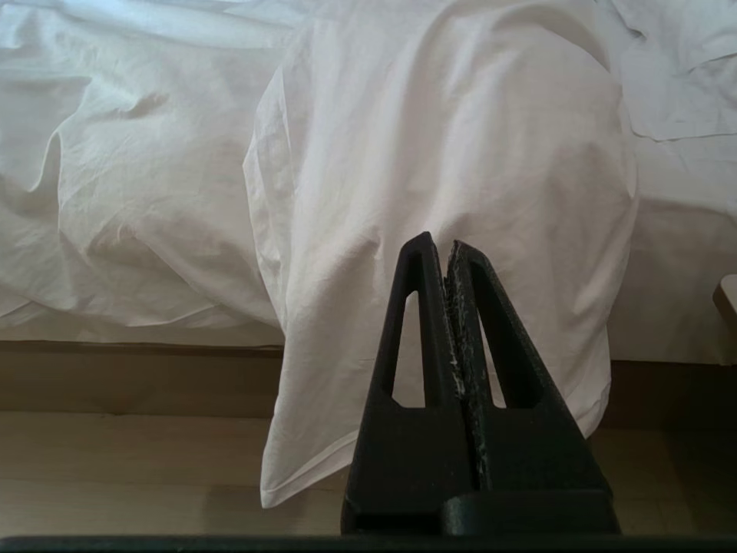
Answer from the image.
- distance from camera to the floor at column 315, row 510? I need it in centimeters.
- 82.4 cm.
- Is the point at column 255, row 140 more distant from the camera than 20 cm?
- Yes.
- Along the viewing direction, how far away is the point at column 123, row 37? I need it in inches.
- 22.1 in.
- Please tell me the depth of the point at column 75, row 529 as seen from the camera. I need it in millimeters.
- 840 mm.
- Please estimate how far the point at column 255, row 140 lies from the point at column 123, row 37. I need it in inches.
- 9.2 in.
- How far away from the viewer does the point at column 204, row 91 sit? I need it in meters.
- 0.497 m.
